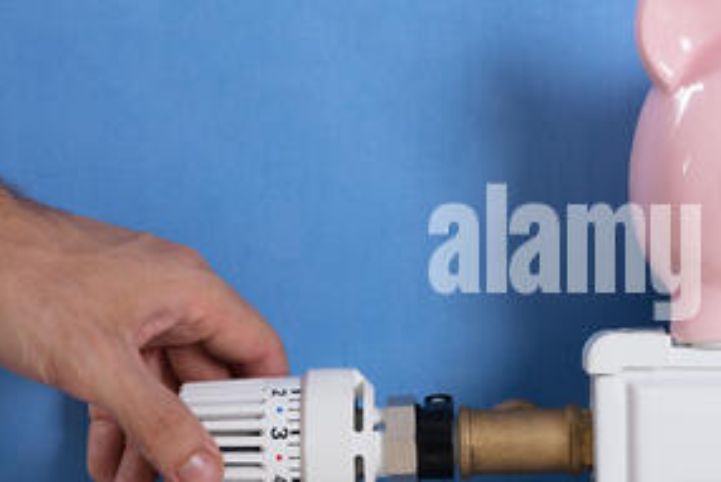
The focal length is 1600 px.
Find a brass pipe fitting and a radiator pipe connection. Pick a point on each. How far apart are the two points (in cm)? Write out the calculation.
Brass pipe fitting: at (525, 440), depth ≈ 53.7 cm
Radiator pipe connection: at (482, 440), depth ≈ 53.8 cm
Offset across the image ≈ 1.4 cm
Depth offset = 53.8 − 53.7 = 0.1 cm
Distance = √(offset across the image² + depth offset²) = √(1.4² + 0.1²) = 1.4 cm
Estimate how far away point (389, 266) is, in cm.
59.9
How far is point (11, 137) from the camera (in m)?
0.596
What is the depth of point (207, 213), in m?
0.598
